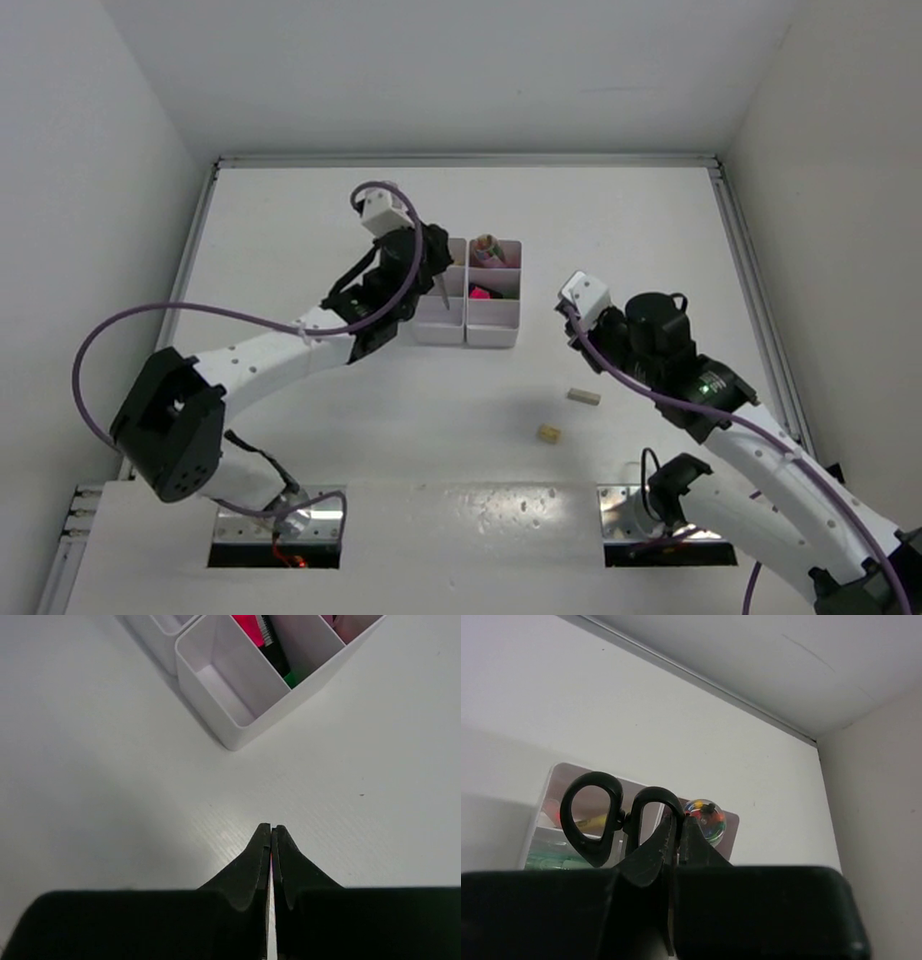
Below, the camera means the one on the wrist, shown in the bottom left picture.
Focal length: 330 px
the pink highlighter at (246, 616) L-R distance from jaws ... 0.020 meters to the left
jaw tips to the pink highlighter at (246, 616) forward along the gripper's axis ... 0.201 meters
